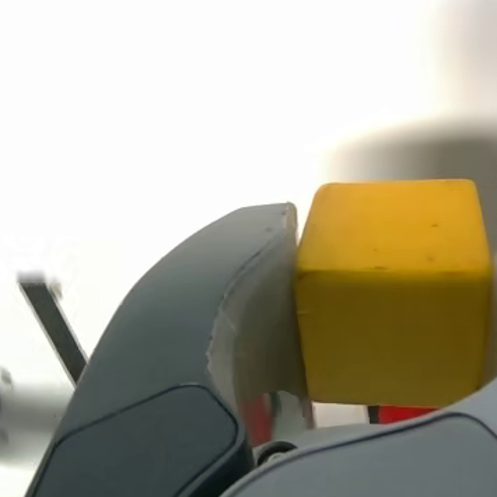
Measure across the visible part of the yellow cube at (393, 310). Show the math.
Actual size ~ 5.3 cm
Edges: (393, 181), (393, 406)
Size in pixels = 406 - 181 = 225 px
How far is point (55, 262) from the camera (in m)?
0.304
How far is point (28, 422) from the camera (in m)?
0.391
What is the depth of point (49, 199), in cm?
28.2
